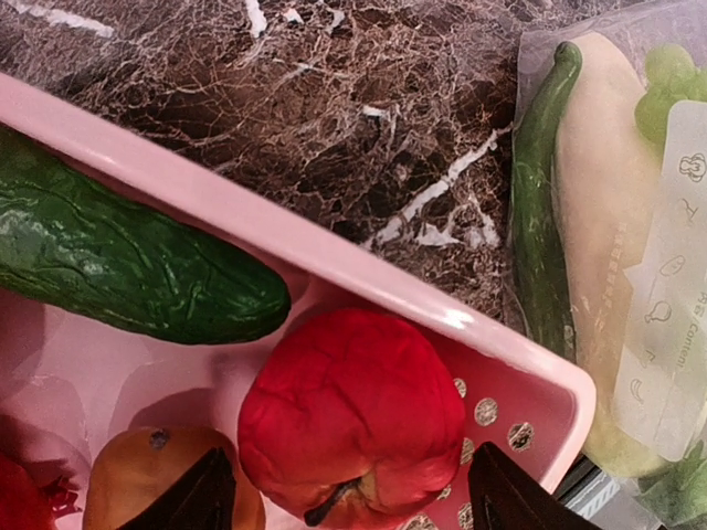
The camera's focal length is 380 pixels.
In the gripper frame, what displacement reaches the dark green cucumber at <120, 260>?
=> 5.7 cm left, 5.5 cm up and 1.2 cm forward
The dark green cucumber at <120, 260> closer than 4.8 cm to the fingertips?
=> nope
